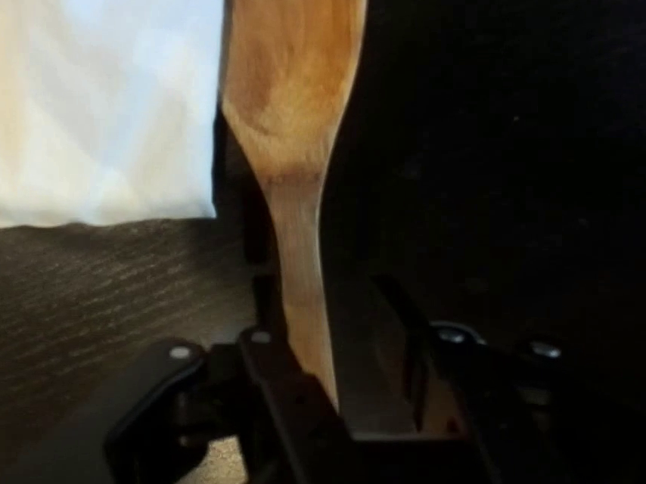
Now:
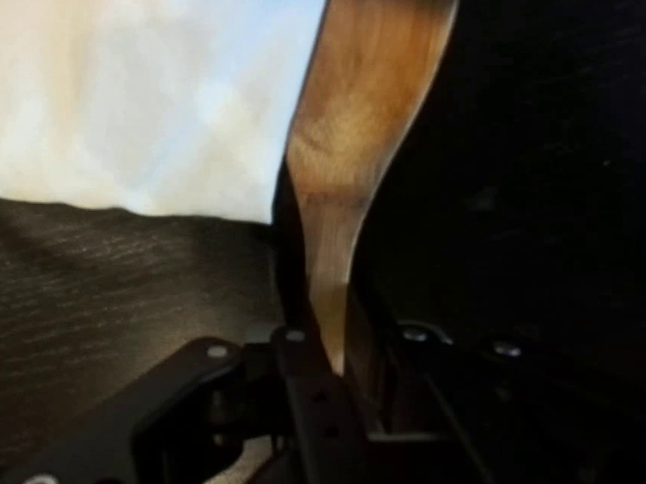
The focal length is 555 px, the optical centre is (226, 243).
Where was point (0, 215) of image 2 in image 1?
out of view
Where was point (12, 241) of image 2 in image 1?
out of view
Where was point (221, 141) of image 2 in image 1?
[153, 150]
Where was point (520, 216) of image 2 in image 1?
[447, 178]
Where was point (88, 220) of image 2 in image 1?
[54, 238]
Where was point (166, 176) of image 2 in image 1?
[110, 187]
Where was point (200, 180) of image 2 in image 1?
[141, 187]
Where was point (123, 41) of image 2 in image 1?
[49, 75]
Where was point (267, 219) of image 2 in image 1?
[210, 213]
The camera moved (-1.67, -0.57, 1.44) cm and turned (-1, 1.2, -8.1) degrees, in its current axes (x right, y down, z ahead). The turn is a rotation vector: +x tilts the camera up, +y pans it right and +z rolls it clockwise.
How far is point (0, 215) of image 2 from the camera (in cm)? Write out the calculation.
In image 1: out of view, so can't triangulate
Estimated depth ≈ 16.0 cm
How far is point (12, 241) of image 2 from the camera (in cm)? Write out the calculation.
In image 1: out of view, so can't triangulate
Estimated depth ≈ 16.3 cm
